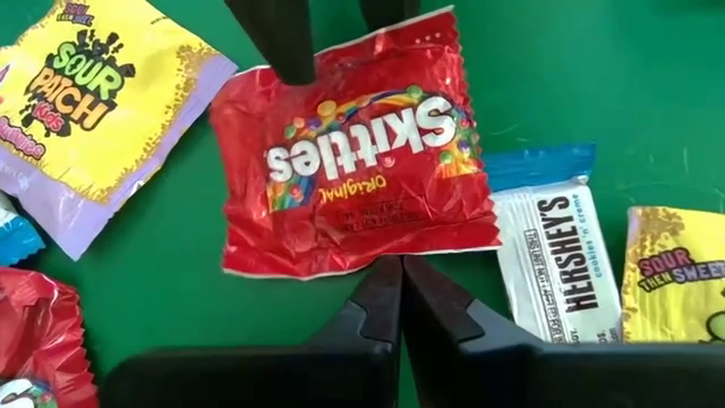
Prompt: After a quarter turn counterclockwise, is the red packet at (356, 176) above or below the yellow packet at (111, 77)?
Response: above

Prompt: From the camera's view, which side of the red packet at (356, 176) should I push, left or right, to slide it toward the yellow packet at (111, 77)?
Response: right

